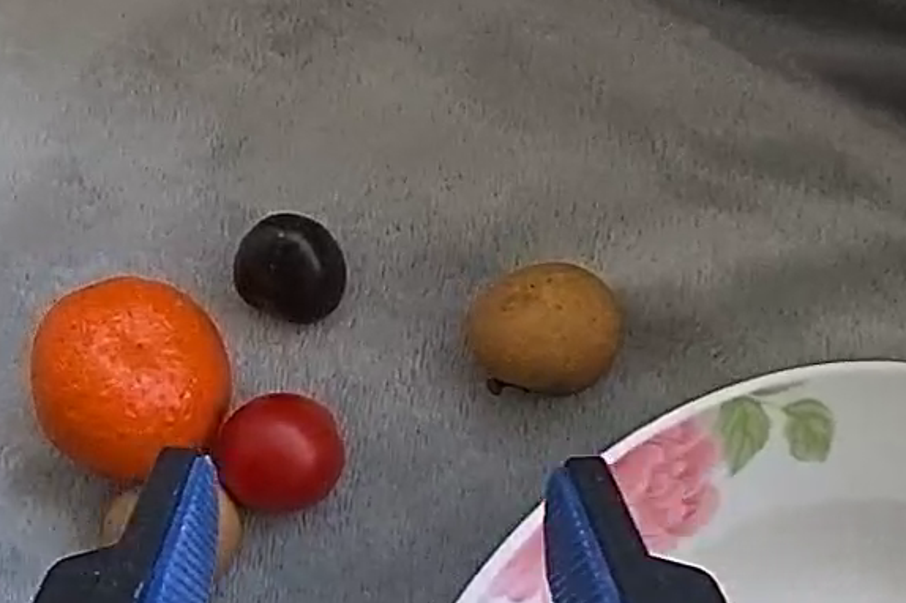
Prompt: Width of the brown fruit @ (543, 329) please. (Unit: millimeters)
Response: 31 millimeters

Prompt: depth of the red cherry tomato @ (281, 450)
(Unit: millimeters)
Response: 181 millimeters

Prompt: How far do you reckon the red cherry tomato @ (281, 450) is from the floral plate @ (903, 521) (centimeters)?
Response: 12.5 centimeters

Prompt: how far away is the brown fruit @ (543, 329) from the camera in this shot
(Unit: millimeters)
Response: 179 millimeters

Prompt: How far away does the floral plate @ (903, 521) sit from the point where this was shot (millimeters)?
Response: 166 millimeters

